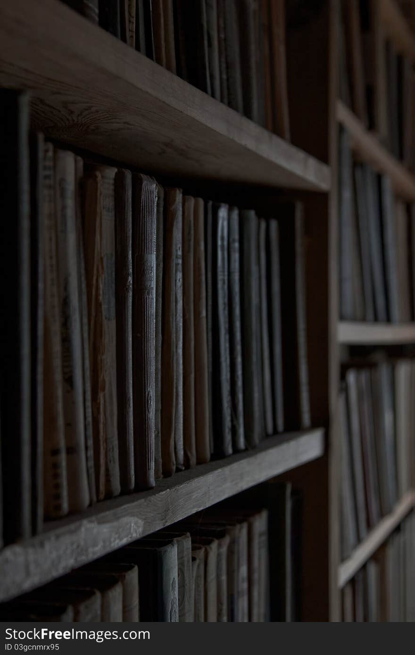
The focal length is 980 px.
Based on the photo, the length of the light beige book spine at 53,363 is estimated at 23.0 cm.
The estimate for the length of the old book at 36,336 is 23.4 cm.
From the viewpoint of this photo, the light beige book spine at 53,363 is 60.8 cm away.
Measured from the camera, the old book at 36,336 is 58.0 cm away.
